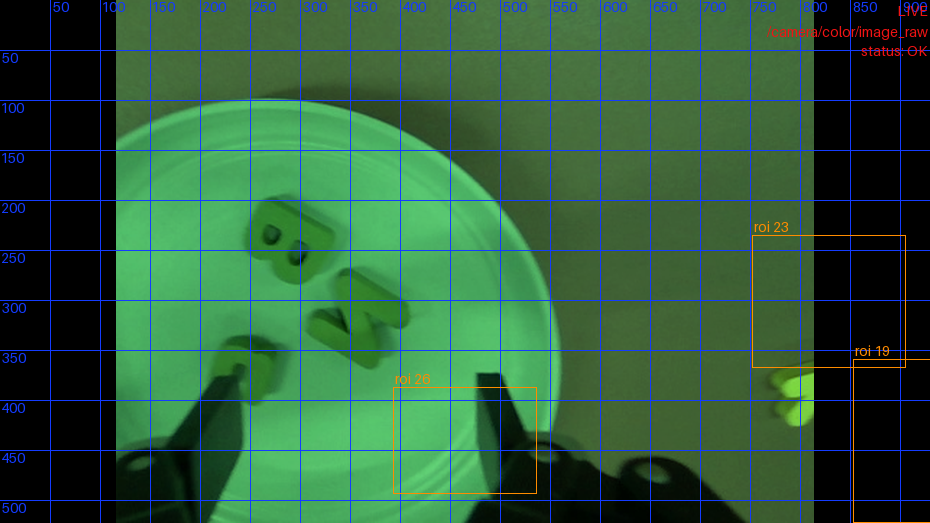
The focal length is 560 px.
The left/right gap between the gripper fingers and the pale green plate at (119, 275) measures 9.2cm left.
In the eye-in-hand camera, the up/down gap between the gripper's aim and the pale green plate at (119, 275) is 2.2cm up.
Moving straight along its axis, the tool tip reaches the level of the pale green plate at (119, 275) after 4.9cm.
